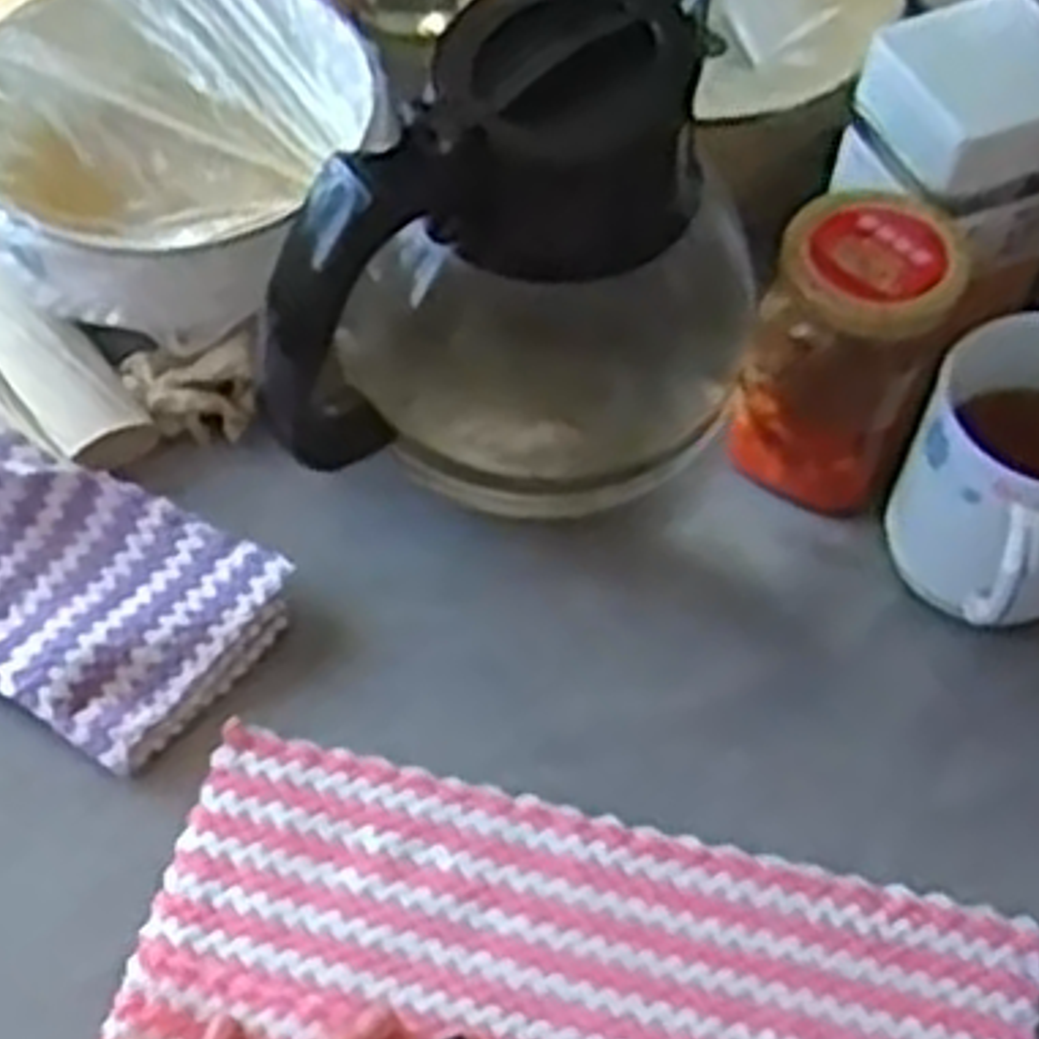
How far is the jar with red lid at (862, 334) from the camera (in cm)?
62.8
